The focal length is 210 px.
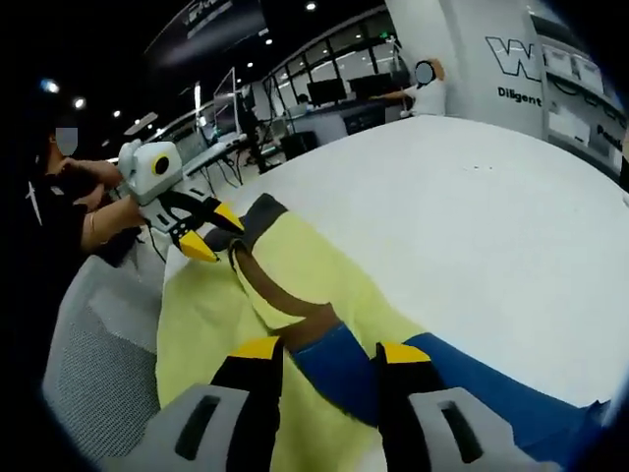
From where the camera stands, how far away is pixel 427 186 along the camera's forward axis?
29.1 centimetres

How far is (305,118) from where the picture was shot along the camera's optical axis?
7.123ft

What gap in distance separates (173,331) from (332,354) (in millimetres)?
222

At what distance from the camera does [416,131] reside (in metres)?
0.56

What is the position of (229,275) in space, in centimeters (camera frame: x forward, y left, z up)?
(24.9, 12.6, -3.9)

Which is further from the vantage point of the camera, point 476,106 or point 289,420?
point 476,106

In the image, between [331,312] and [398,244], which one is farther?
[398,244]

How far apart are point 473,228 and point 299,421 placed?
0.26 meters

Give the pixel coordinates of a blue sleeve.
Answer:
(491, 383)

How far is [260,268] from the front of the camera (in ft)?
0.73

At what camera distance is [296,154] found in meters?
2.44

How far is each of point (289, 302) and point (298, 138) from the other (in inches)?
97.15

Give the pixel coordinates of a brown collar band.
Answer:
(280, 305)

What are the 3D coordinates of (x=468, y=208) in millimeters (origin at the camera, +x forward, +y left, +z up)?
(227, -191, 49)

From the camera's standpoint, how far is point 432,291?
0.16m

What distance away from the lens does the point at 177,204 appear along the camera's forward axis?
0.22 metres

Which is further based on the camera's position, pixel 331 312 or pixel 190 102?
pixel 190 102

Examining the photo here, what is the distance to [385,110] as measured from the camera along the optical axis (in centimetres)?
187.5

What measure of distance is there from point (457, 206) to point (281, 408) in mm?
297
